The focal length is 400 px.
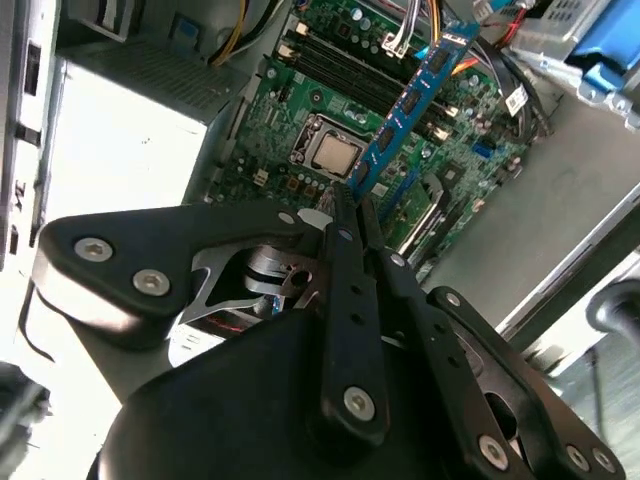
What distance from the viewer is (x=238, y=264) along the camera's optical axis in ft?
0.359

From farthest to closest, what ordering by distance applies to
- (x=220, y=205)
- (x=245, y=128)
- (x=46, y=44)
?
(x=245, y=128) → (x=46, y=44) → (x=220, y=205)

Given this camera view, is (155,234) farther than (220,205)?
No

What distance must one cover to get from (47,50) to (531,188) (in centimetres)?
35.4

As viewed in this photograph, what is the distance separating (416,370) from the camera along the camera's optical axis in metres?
0.085

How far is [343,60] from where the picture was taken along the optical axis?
0.322 m

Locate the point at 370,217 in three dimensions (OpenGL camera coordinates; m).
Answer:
(0.019, 0.007, -0.149)

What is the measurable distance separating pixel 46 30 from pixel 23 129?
0.056 m

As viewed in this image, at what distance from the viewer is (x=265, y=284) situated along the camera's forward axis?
111mm

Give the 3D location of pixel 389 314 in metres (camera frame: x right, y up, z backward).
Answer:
(0.019, -0.021, -0.106)

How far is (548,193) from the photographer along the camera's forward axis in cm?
32.1

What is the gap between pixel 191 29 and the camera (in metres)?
0.329

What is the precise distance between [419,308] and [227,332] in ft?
0.707

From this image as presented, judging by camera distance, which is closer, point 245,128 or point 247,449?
point 247,449

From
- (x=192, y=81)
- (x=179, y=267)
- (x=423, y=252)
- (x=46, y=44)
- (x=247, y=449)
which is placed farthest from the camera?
(x=423, y=252)

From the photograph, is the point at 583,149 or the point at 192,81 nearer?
the point at 192,81

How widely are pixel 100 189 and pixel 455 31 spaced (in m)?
0.211

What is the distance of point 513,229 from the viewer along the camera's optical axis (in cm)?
34.4

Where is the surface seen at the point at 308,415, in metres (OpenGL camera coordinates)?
(-0.002, -0.029, -0.065)

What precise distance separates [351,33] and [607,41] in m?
0.180

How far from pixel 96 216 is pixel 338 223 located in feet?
0.237

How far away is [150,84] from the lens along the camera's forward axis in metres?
0.228

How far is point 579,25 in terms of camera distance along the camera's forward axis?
0.680 feet
